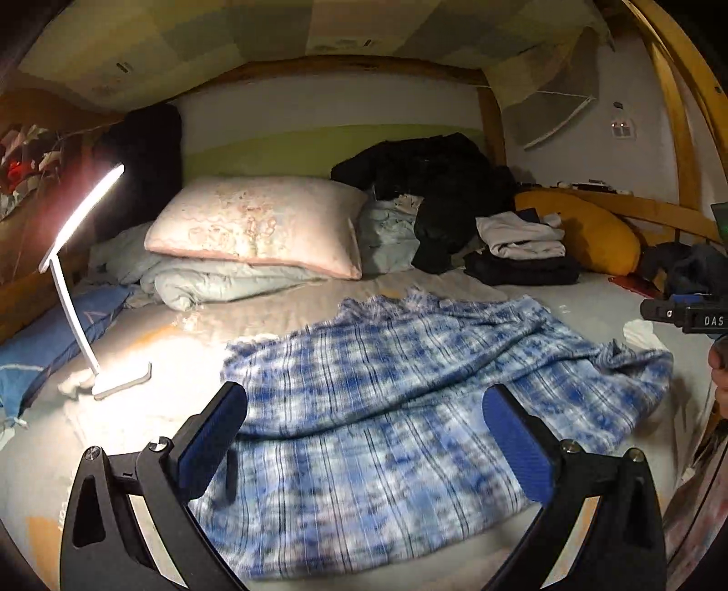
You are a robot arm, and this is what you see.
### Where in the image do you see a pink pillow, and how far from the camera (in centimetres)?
[260, 222], 69 centimeters

